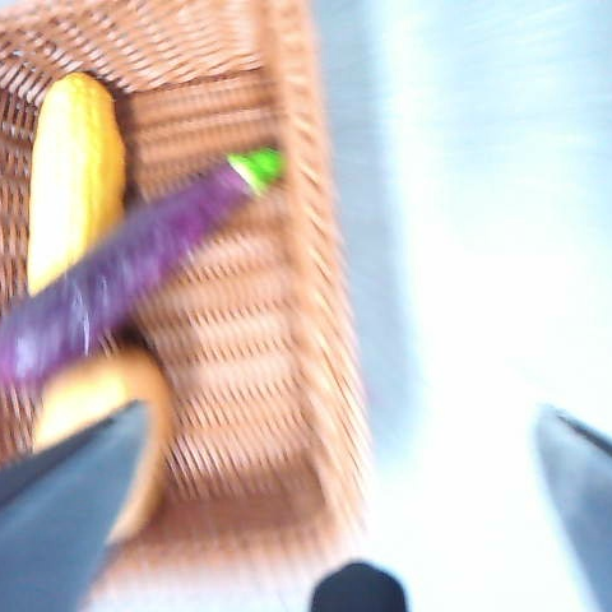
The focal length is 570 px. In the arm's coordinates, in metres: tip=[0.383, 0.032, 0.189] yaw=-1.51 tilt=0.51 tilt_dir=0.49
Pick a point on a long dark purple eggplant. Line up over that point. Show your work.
Long dark purple eggplant: at (54, 328)
Going straight down, the gripper lands at: (423, 382)
Gap right in the picture ≈ -0.150 m
Gap up in the picture ≈ 0.024 m
Picture right, in the arm's axes = (cos(yaw), sin(yaw)) = (cos(-1.51), sin(-1.51)) = (0.061, -0.998)
Picture up, in the arm's axes = (-sin(yaw), cos(yaw)) = (0.998, 0.061)
Move = gap right · picture right + gap up · picture up = -0.150 · (0.061, -0.998) + 0.024 · (0.998, 0.061) = (0.015, 0.151) m
Target = tip + move = (0.383, 0.032) + (0.015, 0.151) = (0.398, 0.183) m
Distance to move = √(0.015² + 0.151²) = 0.152 m
Lined up already (within 0.02 m)? 0.152 ≥ 0.02, so no
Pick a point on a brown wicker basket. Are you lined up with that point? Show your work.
Brown wicker basket: at (209, 77)
Going straight down, the gripper lands at: (423, 382)
Gap right in the picture ≈ -0.111 m
Gap up in the picture ≈ 0.163 m
Picture right, in the arm's axes = (cos(yaw), sin(yaw)) = (cos(-1.51), sin(-1.51)) = (0.061, -0.998)
Picture up, in the arm's axes = (-sin(yaw), cos(yaw)) = (0.998, 0.061)
Move = gap right · picture right + gap up · picture up = -0.111 · (0.061, -0.998) + 0.163 · (0.998, 0.061) = (0.156, 0.121) m
Target = tip + move = (0.383, 0.032) + (0.156, 0.121) = (0.539, 0.153) m
Distance to move = √(0.156² + 0.121²) = 0.197 m
Lined up (within 0.02 m)? 0.197 ≥ 0.02, so no
